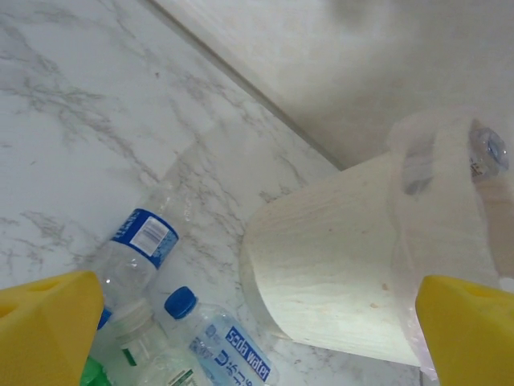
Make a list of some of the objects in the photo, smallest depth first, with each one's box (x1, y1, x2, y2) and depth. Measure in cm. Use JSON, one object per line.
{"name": "clear plastic bag", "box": [388, 108, 508, 379], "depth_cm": 24.3}
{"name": "clear plastic bottle", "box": [91, 181, 191, 328], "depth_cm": 29.0}
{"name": "clear plastic bottle", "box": [110, 298, 212, 386], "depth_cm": 29.3}
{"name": "white trash bin", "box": [240, 108, 514, 371], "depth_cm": 31.0}
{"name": "clear plastic bottle", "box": [165, 287, 278, 386], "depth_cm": 33.0}

